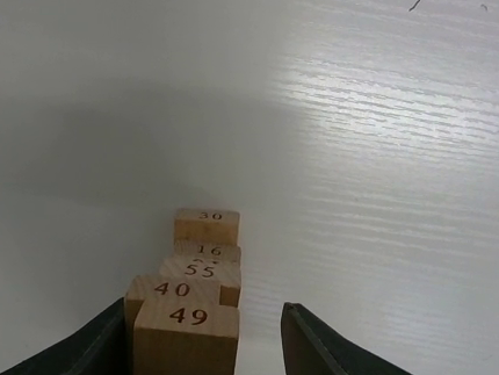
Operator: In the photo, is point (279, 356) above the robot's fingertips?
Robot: No.
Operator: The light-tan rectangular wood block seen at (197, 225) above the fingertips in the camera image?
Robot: Yes.
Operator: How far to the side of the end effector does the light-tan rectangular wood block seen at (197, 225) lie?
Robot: About 3mm to the left, I think.
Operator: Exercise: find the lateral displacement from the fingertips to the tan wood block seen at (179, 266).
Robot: Around 8mm to the left.
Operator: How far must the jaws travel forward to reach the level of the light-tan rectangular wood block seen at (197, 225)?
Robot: About 37mm, forward only.
